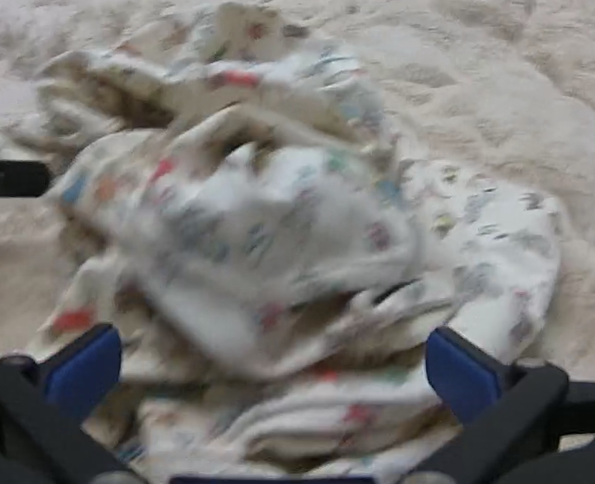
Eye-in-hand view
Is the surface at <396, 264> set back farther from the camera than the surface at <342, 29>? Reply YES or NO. NO
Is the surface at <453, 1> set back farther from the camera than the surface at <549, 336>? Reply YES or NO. YES
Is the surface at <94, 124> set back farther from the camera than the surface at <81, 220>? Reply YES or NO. YES
